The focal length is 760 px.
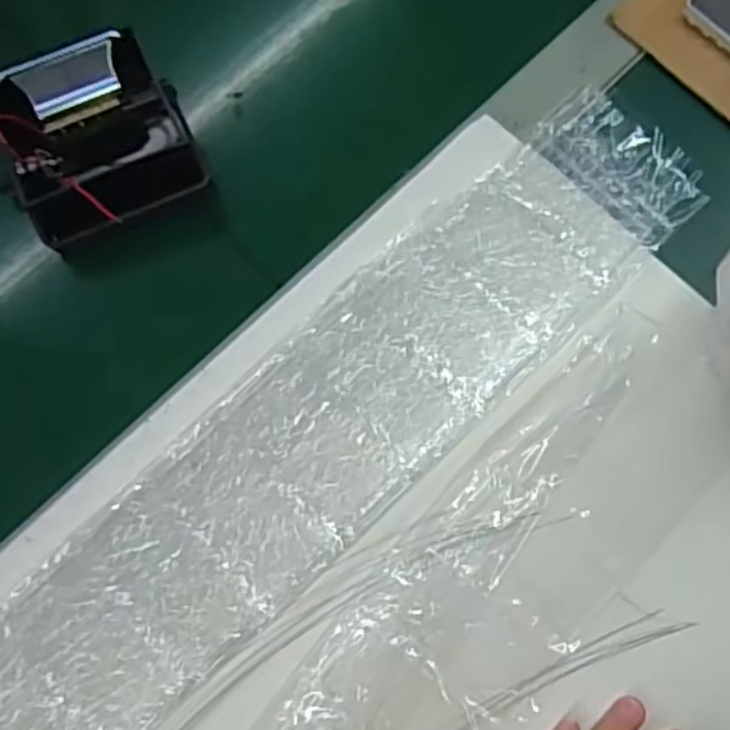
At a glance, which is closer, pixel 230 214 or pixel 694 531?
pixel 694 531

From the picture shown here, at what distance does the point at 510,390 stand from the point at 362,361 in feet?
0.242

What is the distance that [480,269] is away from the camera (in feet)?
1.268

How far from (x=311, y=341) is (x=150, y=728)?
19.2cm

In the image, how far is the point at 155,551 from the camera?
0.353m

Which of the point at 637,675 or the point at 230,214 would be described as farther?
the point at 230,214

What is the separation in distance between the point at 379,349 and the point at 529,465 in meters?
0.093

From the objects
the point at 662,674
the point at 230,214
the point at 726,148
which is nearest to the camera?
the point at 662,674

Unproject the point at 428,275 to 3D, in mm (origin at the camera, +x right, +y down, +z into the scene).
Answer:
(33, -45, 386)

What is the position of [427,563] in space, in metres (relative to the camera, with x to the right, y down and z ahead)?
(0.030, 0.095, 0.355)

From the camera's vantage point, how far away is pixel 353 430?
36.3 cm

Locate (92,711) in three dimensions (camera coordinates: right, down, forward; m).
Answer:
(-0.122, 0.155, 0.337)

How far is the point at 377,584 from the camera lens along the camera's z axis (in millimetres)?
352

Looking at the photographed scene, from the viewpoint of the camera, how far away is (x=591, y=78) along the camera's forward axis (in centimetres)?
42.8

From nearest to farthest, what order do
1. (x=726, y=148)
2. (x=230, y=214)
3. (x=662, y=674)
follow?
(x=662, y=674)
(x=726, y=148)
(x=230, y=214)

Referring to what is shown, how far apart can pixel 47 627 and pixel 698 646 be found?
29.9 cm

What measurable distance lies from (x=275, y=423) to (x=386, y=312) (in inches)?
3.05

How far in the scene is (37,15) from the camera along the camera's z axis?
24.67 inches

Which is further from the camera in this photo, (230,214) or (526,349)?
(230,214)

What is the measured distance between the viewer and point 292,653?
0.345 metres

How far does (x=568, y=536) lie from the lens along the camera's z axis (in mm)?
355

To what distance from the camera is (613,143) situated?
0.411 meters

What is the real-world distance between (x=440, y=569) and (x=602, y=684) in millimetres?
91
